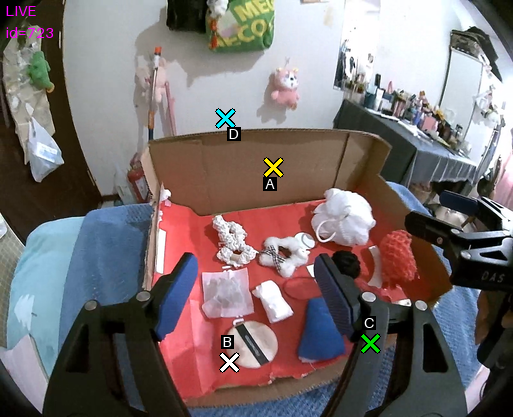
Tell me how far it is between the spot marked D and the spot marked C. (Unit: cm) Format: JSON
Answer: {"answer_cm": 120.5}
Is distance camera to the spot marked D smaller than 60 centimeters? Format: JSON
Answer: {"answer": false}
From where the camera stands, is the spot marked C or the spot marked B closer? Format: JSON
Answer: {"answer": "spot marked C"}
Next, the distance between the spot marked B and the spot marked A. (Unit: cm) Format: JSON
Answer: {"answer_cm": 25.3}
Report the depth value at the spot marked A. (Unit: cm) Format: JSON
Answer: {"answer_cm": 27.7}
